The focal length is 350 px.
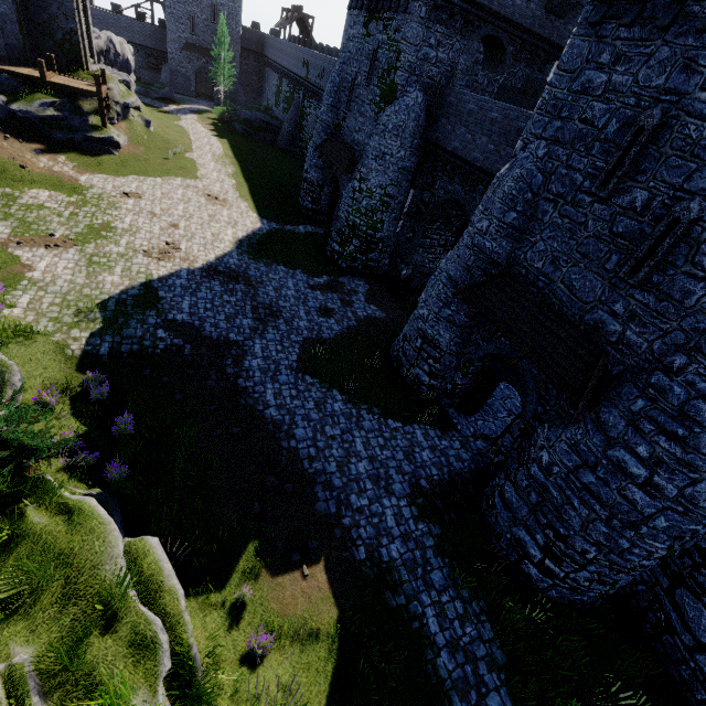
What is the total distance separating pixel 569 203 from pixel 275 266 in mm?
15712

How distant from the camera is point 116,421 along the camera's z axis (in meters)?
11.0

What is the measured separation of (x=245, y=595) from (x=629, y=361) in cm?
1138

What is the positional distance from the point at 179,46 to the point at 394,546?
6967cm

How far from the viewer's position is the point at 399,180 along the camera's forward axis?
2127cm

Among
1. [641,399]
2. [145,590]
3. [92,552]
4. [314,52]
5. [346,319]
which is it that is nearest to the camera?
[92,552]

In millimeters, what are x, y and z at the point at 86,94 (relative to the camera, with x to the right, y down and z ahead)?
(-18230, -17702, 24156)

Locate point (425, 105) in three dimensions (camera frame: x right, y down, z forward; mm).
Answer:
(4055, -13900, 19812)

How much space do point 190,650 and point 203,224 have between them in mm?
21812

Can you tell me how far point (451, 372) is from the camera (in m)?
15.4

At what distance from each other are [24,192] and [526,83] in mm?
28259

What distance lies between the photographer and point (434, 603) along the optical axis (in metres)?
9.77

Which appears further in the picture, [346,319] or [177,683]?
[346,319]

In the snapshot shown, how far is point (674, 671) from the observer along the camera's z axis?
10.0 m

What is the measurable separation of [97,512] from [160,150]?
33554mm

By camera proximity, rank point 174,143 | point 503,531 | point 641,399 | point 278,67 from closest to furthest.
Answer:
point 641,399 → point 503,531 → point 174,143 → point 278,67

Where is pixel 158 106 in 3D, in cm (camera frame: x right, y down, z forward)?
(-2382, -3016, 4319)

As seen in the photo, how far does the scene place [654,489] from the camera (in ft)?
27.4

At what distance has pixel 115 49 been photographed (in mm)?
32531

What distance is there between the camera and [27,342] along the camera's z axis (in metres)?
11.7

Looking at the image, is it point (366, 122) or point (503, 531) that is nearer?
point (503, 531)

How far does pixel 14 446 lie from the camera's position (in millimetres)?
7199

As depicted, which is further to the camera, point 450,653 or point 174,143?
point 174,143
